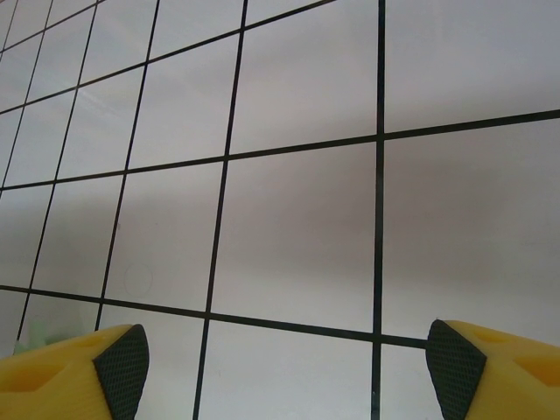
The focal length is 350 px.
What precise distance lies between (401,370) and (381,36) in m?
0.175

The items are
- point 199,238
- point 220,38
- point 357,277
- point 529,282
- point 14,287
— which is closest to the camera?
point 529,282

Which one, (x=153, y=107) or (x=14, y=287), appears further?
(x=14, y=287)

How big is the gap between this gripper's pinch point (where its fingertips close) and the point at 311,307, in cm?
8.6

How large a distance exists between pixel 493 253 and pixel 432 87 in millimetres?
87

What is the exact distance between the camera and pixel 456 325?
0.083 m

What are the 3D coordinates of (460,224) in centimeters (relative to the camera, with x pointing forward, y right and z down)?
(15.4, 8.1, 0.5)

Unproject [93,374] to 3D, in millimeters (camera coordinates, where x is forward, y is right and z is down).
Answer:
(70, -38, 33)

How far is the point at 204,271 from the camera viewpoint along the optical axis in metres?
0.214

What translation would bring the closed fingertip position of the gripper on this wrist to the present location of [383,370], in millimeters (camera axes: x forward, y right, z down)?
(61, 45, 36)

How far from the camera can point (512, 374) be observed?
0.063m

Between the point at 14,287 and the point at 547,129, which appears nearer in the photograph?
the point at 547,129

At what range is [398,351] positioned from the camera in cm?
15.3

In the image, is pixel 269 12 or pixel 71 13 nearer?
pixel 269 12

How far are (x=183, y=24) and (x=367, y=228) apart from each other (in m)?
0.235

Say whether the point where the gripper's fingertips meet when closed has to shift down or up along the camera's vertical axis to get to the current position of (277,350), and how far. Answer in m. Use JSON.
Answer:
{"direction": "down", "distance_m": 0.037}

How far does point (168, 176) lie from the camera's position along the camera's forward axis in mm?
250

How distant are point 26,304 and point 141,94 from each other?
207 millimetres

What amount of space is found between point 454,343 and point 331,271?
0.323 ft

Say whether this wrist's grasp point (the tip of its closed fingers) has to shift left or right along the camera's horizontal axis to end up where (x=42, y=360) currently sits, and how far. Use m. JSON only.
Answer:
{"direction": "left", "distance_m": 0.052}

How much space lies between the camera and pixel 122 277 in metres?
0.248

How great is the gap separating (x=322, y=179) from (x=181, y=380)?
144mm

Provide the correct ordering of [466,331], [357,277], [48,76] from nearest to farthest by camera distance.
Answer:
1. [466,331]
2. [357,277]
3. [48,76]

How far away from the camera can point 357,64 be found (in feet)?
0.649

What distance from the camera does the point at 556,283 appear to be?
133mm

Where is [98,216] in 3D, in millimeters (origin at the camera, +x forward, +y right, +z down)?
(278, -147, 2)

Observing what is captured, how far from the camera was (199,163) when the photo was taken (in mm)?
238
